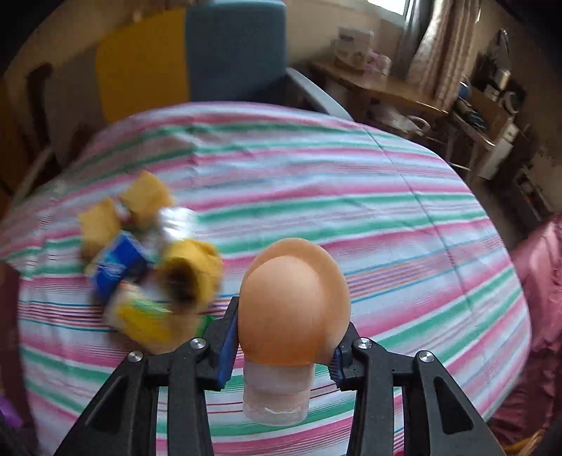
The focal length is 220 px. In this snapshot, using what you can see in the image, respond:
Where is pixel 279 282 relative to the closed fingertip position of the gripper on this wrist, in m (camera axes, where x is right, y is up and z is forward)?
(-0.001, 0.022, -0.046)

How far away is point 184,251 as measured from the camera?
0.149m

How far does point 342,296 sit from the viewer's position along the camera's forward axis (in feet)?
0.277

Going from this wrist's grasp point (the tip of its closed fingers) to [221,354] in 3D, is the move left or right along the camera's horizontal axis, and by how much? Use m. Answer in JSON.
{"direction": "left", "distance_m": 0.023}

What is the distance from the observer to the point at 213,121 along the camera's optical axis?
309 mm

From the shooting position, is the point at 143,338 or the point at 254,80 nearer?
the point at 143,338

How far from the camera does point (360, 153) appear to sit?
13.26 inches

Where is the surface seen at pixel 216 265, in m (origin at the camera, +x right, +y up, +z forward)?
(-0.050, -0.016, 0.167)

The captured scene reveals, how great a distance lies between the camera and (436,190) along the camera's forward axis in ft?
1.016

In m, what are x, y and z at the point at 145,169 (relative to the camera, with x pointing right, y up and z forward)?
(-0.220, 0.123, 0.288)

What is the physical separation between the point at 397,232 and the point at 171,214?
274 millimetres

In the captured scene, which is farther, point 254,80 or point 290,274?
point 254,80

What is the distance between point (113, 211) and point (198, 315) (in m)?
0.178

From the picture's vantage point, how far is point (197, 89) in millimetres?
600

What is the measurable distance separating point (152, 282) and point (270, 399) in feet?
0.591

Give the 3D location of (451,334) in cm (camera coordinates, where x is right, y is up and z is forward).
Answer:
(20.5, -10.7, 18.0)

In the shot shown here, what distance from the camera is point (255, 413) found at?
0.082m

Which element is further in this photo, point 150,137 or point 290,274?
point 150,137

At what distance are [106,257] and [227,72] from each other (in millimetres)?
750

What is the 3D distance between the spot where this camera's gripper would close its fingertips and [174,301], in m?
0.102

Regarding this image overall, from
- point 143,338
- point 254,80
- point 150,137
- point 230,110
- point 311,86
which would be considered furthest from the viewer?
point 254,80

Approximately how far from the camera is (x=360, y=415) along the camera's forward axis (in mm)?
44

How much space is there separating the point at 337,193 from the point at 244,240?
0.141 meters

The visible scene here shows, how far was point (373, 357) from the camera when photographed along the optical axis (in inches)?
2.68

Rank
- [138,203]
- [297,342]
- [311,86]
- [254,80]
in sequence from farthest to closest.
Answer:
[254,80] → [311,86] → [138,203] → [297,342]

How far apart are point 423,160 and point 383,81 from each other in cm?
65.7

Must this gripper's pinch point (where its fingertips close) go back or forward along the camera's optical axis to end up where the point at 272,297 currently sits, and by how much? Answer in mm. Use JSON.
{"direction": "back", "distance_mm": 47}
